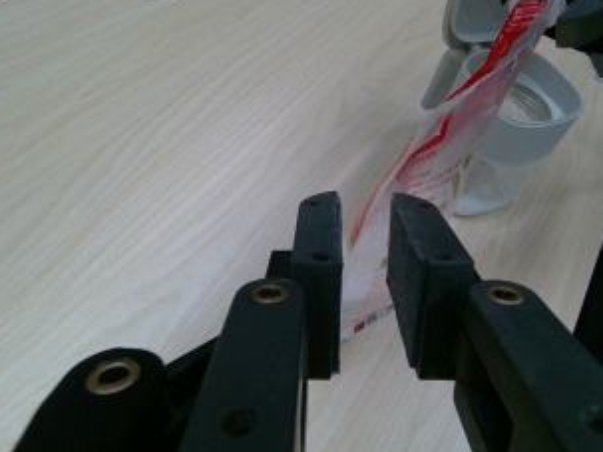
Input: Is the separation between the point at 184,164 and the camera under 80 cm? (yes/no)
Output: yes
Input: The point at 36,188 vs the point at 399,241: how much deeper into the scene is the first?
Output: 22.9 cm
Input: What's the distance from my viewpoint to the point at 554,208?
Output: 35.4 cm
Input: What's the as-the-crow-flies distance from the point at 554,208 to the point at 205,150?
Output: 29.7 cm
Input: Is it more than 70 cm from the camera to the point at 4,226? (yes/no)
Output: no
